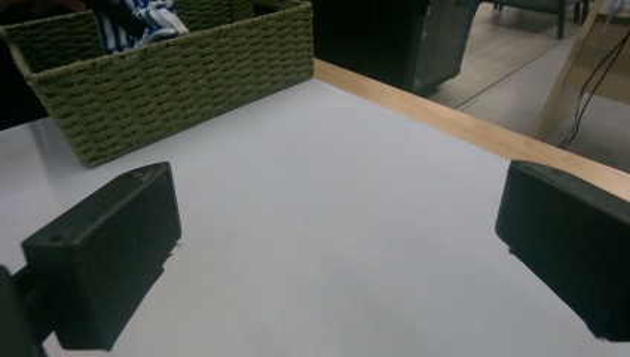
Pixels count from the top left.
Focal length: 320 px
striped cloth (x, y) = (159, 20)
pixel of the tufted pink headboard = Not in the image.
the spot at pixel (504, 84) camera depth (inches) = 83.8
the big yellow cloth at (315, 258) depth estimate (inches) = Not in frame.
